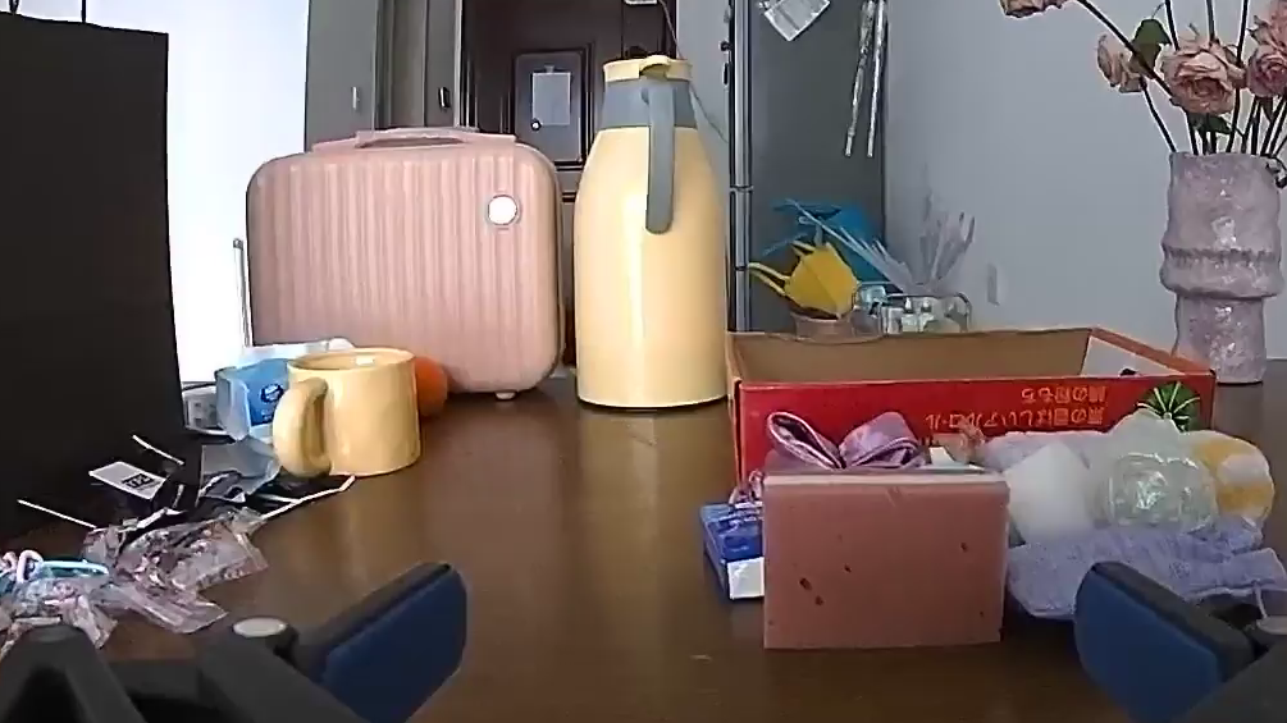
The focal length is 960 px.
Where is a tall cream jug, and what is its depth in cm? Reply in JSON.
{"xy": [648, 209], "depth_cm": 79.0}
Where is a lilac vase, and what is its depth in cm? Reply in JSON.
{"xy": [1224, 248], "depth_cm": 89.6}
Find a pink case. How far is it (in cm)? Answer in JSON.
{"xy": [378, 237], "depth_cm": 81.5}
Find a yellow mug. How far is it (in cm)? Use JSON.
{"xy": [348, 405], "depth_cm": 60.0}
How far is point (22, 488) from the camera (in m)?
0.444
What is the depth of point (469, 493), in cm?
58.7
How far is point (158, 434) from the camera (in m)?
0.593
